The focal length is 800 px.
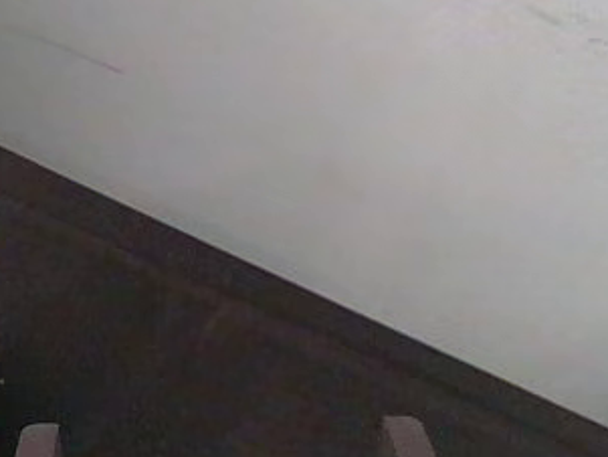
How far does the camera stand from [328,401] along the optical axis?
37.1 centimetres

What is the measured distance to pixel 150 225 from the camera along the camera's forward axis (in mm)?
429

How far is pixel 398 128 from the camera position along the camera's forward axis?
0.709 meters

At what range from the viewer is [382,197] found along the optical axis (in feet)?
2.423

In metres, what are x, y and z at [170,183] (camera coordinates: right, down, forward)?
(-0.130, -0.044, 0.768)

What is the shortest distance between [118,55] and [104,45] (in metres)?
0.016

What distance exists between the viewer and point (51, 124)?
760mm

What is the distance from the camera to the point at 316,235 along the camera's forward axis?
76.7cm

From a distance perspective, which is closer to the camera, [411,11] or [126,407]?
[126,407]

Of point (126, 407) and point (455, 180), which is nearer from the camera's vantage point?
point (126, 407)

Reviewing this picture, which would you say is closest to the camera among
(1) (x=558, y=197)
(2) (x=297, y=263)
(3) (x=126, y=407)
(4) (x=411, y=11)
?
(3) (x=126, y=407)

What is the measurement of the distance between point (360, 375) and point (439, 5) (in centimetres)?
37.2

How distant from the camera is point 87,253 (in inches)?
15.20

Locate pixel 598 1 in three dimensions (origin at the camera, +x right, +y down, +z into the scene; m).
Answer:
(0.224, -0.175, 0.640)

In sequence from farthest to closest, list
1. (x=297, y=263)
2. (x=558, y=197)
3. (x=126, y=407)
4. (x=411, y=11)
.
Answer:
(x=297, y=263) → (x=558, y=197) → (x=411, y=11) → (x=126, y=407)

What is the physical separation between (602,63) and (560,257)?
172 millimetres

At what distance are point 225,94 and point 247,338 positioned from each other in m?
0.381

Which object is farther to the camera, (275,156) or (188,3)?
(275,156)

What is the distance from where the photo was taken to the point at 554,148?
0.695m

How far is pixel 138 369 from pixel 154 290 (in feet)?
0.181

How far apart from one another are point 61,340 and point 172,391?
52 millimetres

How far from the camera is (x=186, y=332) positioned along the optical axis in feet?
1.208

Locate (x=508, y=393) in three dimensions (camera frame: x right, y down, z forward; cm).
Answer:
(10.1, 8.2, 43.4)
